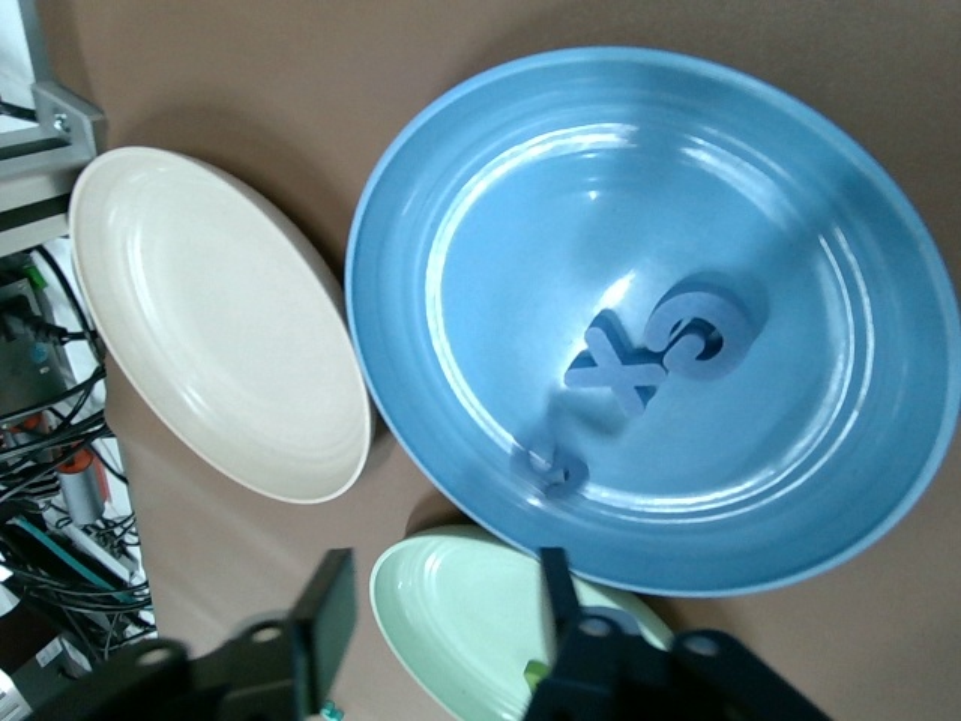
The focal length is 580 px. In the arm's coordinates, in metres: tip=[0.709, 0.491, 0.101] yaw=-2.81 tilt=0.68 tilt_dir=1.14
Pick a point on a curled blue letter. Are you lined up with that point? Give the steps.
Curled blue letter: at (704, 334)
Spot straight below the gripper: (561, 405)
Error right in the image ≈ 0.046 m
Error up in the image ≈ 0.047 m
Image right, in the arm's axes = (cos(yaw), sin(yaw)) = (cos(-2.81), sin(-2.81)) = (-0.946, -0.326)
Image up, in the arm's axes = (-sin(yaw), cos(yaw)) = (0.326, -0.946)
Move = error right · image right + error up · image up = 0.046 · (-0.946, -0.326) + 0.047 · (0.326, -0.946) = (-0.028, -0.059) m
Target = tip + move = (0.709, 0.491) + (-0.028, -0.059) = (0.681, 0.432) m
Distance to move = √((-0.028)² + (-0.059)²) = 0.065 m
Lined up (within 0.02 m)? 0.065 ≥ 0.02, so no
